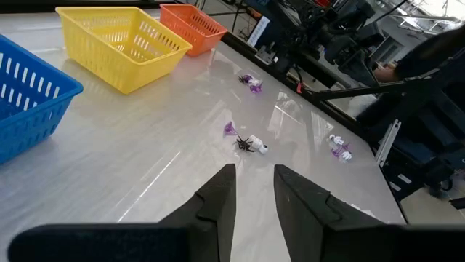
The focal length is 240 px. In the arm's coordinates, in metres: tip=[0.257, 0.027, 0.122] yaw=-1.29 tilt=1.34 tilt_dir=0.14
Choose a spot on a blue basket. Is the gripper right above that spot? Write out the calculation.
Blue basket: at (39, 90)
Spot straight below the gripper: below the image
Offset right in the image ≈ -0.151 m
Offset up in the image ≈ 0.105 m
Image right, in the arm's axes = (cos(yaw), sin(yaw)) = (cos(-1.29), sin(-1.29)) = (0.277, -0.961)
Image up, in the arm's axes = (-sin(yaw), cos(yaw)) = (0.961, 0.277)
Move = offset right × image right + offset up × image up = -0.151 × (0.277, -0.961) + 0.105 × (0.961, 0.277) = (0.059, 0.174) m
Target = tip + move = (0.257, 0.027) + (0.059, 0.174) = (0.316, 0.201) m
Distance to move = √(0.059² + 0.174²) = 0.184 m
Lined up (within 0.02 m)? 0.184 ≥ 0.02, so no
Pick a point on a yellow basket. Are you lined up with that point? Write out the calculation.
Yellow basket: at (99, 44)
Spot straight below the gripper: below the image
Offset right in the image ≈ -0.147 m
Offset up in the image ≈ 0.195 m
Image right, in the arm's axes = (cos(yaw), sin(yaw)) = (cos(-1.29), sin(-1.29)) = (0.277, -0.961)
Image up, in the arm's axes = (-sin(yaw), cos(yaw)) = (0.961, 0.277)
Move = offset right × image right + offset up × image up = -0.147 × (0.277, -0.961) + 0.195 × (0.961, 0.277) = (0.147, 0.195) m
Target = tip + move = (0.257, 0.027) + (0.147, 0.195) = (0.404, 0.222) m
Distance to move = √(0.147² + 0.195²) = 0.244 m
Lined up (within 0.02 m)? 0.244 ≥ 0.02, so no
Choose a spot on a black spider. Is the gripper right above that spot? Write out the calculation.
Black spider: at (244, 145)
Spot straight below the gripper: below the image
Offset right in the image ≈ 0.076 m
Offset up in the image ≈ 0.205 m
Image right, in the arm's axes = (cos(yaw), sin(yaw)) = (cos(-1.29), sin(-1.29)) = (0.277, -0.961)
Image up, in the arm's axes = (-sin(yaw), cos(yaw)) = (0.961, 0.277)
Move = offset right × image right + offset up × image up = 0.076 × (0.277, -0.961) + 0.205 × (0.961, 0.277) = (0.218, -0.016) m
Target = tip + move = (0.257, 0.027) + (0.218, -0.016) = (0.475, 0.011) m
Distance to move = √(0.218² + (-0.016)²) = 0.219 m
Lined up (within 0.02 m)? 0.219 ≥ 0.02, so no
